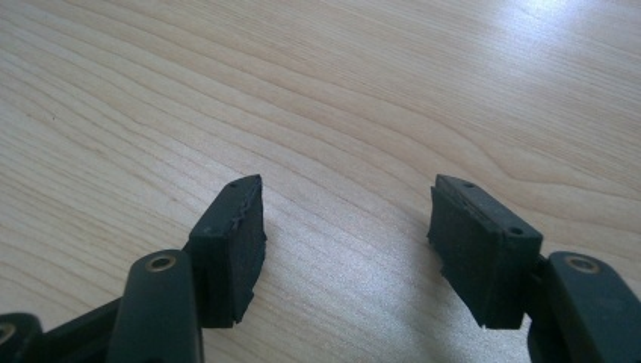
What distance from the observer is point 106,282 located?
10.4 cm

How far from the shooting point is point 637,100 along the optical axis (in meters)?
0.141

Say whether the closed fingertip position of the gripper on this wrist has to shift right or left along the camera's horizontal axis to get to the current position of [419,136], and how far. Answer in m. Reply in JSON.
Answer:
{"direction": "right", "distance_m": 0.031}

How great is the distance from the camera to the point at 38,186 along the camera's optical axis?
122mm

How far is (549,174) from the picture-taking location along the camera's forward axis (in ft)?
0.403

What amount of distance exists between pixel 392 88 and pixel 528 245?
0.097m

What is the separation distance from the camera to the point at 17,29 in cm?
16.9

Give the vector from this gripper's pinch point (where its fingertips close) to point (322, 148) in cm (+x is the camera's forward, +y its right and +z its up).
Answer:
(1.7, -0.8, 1.9)

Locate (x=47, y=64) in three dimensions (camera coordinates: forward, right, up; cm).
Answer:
(15.5, -13.0, 5.6)

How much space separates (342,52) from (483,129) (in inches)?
2.88

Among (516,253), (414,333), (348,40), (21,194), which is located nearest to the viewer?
(516,253)

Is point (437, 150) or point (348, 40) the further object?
point (348, 40)

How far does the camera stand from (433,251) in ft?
0.356

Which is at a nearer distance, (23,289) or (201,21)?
(23,289)

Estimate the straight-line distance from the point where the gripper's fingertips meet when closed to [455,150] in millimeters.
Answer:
51

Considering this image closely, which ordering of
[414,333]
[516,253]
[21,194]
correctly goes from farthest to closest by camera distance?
[21,194] > [414,333] > [516,253]

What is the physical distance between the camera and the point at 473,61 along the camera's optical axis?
0.154 metres

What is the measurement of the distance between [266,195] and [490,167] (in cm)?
8.5

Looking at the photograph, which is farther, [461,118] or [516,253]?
[461,118]

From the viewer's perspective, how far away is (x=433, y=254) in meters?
0.108

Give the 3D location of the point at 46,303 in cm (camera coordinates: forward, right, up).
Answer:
(10.1, -8.4, -3.8)

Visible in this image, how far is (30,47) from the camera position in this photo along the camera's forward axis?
0.161m

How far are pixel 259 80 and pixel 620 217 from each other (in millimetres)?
149

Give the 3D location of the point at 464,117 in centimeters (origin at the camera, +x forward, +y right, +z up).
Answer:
(13.7, 6.1, 2.7)

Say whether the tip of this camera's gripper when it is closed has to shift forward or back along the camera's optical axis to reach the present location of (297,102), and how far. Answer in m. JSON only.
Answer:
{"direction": "forward", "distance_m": 0.030}

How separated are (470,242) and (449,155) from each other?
0.060 metres
